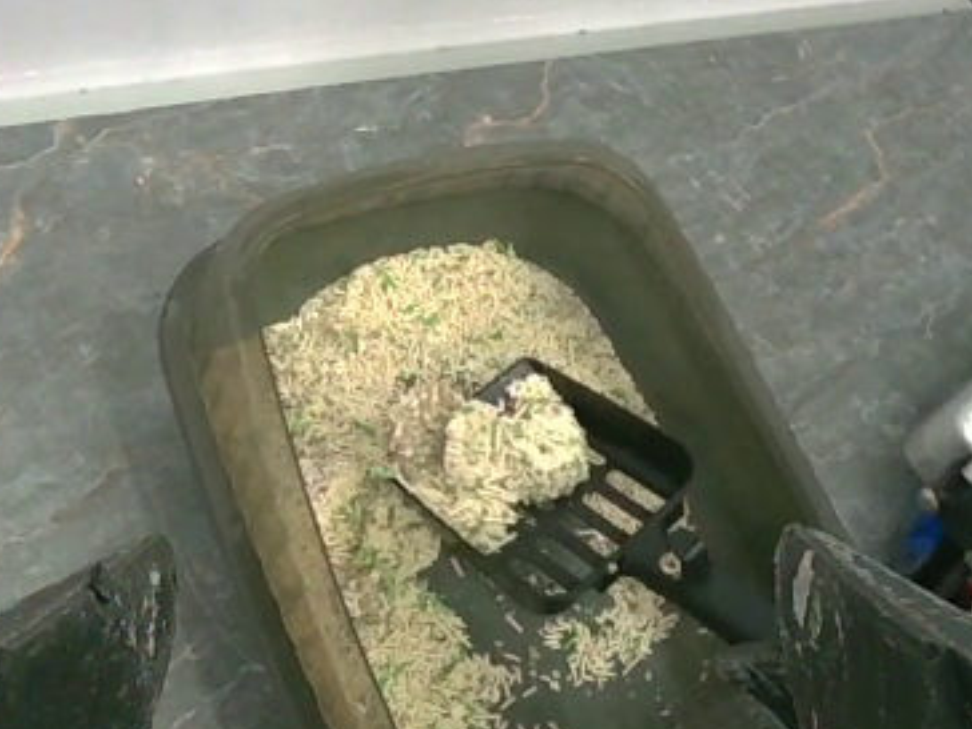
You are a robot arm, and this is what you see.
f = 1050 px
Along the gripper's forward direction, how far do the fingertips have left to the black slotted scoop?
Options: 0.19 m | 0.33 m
0.19 m
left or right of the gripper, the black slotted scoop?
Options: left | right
right
